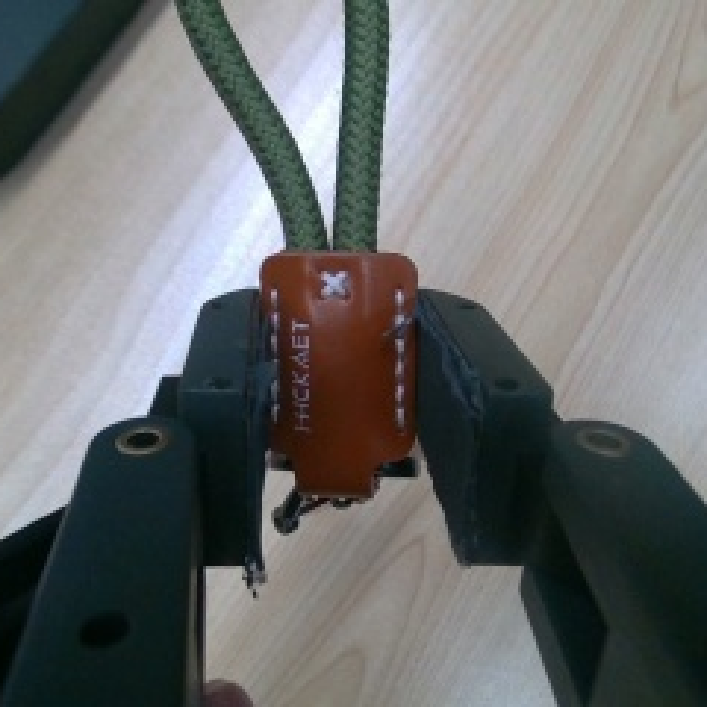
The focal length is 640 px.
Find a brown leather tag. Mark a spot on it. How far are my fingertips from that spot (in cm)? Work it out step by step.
Where the fingertips would meet: at (326, 326), depth ≈ 10.8 cm
Brown leather tag: at (337, 296), depth ≈ 9.4 cm
Ahead = object depth − fingertip depth = 9.4 − 10.8 = -1.4 cm
Right of the fingertips ≈ 0.1 cm
Down from the fingertips ≈ -0.4 cm
Total distance = √(ahead² + right² + down²) = √((-1.4)² + 0.1² + (-0.4)²) = 1.5 cm
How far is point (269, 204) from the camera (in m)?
0.223
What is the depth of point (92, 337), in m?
0.217
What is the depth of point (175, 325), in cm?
21.7
